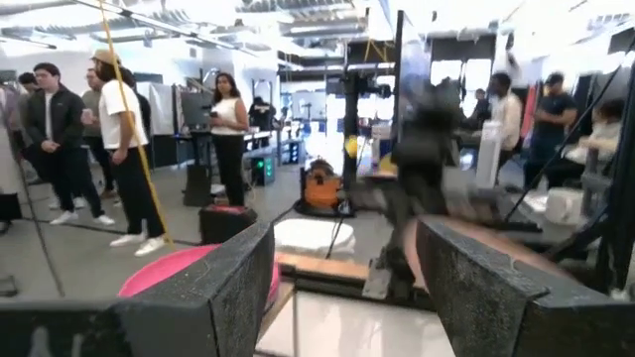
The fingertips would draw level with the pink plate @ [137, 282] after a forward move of 250 mm.
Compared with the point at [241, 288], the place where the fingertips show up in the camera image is higher.
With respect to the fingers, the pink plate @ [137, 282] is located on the left.
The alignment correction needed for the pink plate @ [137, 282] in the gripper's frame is 251 mm left and 211 mm down.
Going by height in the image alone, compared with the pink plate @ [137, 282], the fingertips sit higher.
